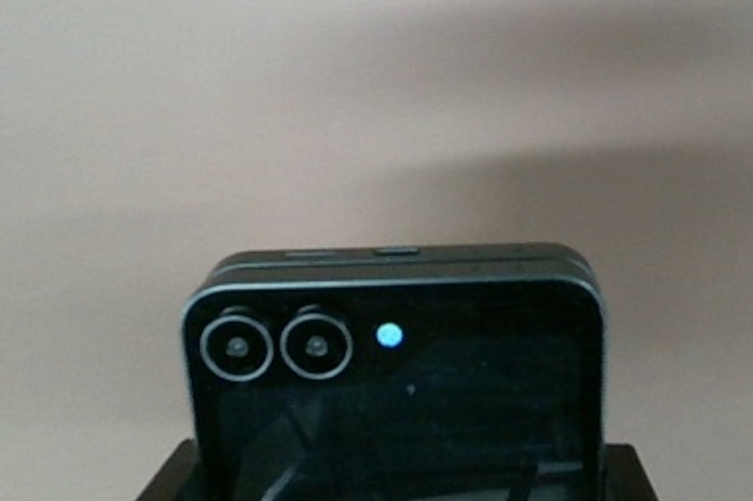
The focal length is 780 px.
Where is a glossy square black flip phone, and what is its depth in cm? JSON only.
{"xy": [398, 400], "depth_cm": 13.6}
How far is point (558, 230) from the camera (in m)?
0.279
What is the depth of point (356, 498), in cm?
14.2
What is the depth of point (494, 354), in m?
0.134
